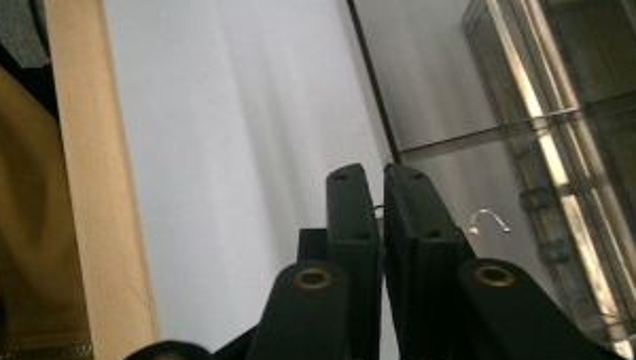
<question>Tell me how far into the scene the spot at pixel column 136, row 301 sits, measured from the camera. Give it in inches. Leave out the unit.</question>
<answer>9.3</answer>
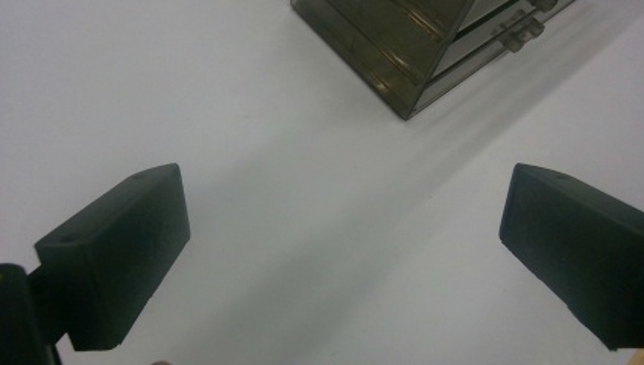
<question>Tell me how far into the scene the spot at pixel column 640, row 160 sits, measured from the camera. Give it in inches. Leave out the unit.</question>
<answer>9.4</answer>
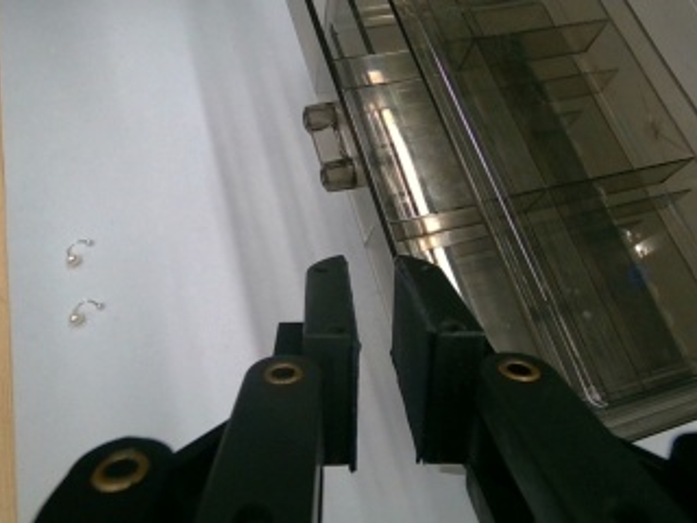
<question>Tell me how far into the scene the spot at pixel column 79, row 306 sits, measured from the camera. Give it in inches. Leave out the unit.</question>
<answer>8.8</answer>
